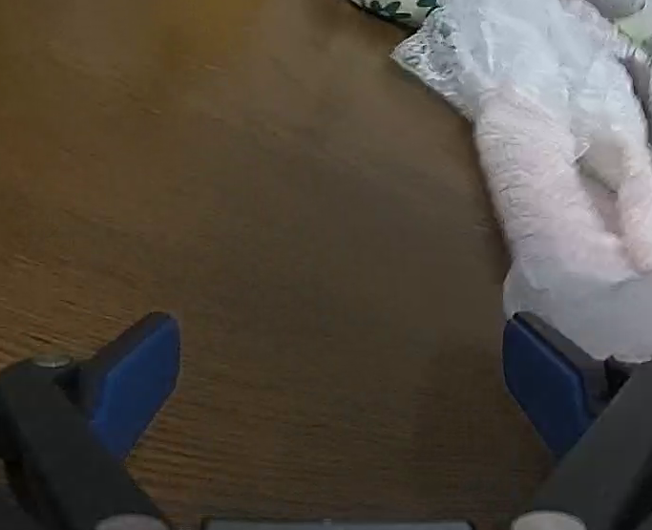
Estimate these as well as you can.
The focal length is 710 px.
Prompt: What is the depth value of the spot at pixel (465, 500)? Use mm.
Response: That's 195 mm.

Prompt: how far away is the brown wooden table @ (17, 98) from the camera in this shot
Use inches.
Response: Close to 9.2 in.

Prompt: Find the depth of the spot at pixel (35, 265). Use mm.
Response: Maybe 186 mm.

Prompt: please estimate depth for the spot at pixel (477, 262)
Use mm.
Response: 300 mm or so.

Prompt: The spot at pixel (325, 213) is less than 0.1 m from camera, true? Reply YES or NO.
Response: NO.

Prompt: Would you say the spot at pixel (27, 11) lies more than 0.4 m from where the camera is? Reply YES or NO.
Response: NO.

